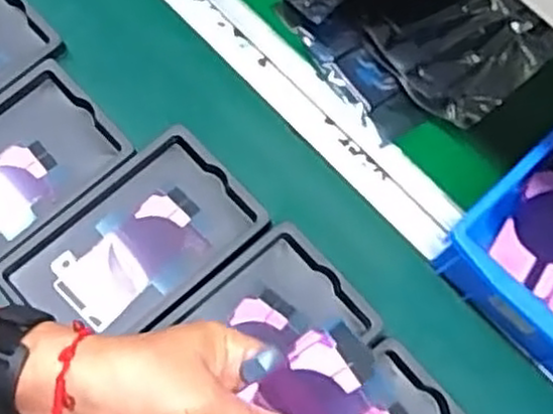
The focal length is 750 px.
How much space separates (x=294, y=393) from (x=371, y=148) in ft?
0.662

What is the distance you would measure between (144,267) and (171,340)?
0.385ft

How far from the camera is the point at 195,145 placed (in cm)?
50.3

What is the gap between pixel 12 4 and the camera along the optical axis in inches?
20.64

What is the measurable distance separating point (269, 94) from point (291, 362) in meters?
0.221

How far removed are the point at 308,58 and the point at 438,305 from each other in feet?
0.631

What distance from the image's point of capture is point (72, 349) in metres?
0.358

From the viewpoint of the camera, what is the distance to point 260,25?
1.836 ft

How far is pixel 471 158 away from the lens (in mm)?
537

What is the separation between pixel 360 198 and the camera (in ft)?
1.746

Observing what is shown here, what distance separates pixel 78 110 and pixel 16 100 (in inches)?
1.71

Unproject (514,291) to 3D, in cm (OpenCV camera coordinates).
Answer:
(13.0, 4.8, 44.6)

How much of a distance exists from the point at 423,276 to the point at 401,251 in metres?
0.022

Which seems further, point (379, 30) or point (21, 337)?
point (379, 30)

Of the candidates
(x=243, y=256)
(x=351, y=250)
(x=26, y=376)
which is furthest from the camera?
(x=351, y=250)

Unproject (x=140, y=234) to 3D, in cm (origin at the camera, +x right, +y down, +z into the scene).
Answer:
(-8.9, 1.8, 48.7)

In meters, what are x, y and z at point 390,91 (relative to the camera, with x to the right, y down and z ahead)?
(0.076, -0.079, 0.545)

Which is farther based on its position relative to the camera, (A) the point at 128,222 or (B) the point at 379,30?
(B) the point at 379,30

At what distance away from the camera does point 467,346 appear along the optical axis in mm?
494

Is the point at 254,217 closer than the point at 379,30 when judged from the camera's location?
Yes

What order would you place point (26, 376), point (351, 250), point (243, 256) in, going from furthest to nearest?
point (351, 250)
point (243, 256)
point (26, 376)

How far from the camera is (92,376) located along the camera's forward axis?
359 mm

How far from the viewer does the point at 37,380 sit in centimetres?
36.2
